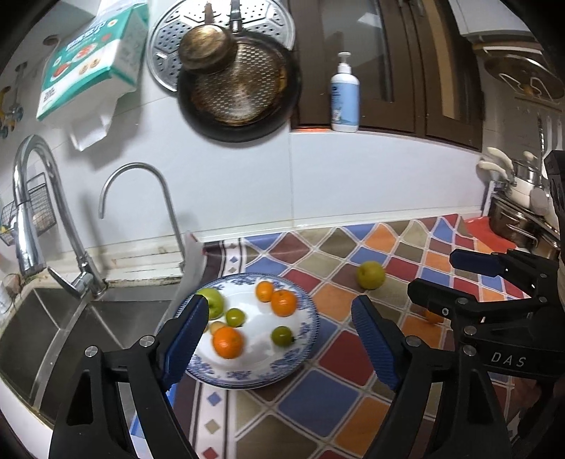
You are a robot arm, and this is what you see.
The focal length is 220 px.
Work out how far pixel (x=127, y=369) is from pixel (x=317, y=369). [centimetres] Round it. 23
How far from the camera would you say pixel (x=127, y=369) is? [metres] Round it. 0.05
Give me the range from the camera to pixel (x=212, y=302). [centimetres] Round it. 30
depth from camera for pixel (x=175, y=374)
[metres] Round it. 0.07
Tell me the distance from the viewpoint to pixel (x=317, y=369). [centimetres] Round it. 23
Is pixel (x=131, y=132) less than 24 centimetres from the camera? Nope.
